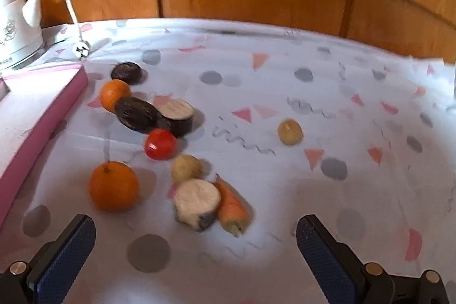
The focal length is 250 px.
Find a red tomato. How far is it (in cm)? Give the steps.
Position in the image: (161, 142)
Edge pixels: (145, 142), (176, 146)
Span in the image = sqrt((176 - 145)^2 + (146 - 142)^2) = 31 px
True span ≈ 2.8 cm
Depth = focal length * true span / span in the image = 250 * 2.8 / 31 = 22.6 cm
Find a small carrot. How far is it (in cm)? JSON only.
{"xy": [235, 218], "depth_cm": 16.6}
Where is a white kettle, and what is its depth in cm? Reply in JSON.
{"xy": [10, 24], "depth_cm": 35.5}
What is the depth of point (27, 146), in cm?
20.3
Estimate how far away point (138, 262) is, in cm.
15.6
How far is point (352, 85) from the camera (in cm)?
32.0
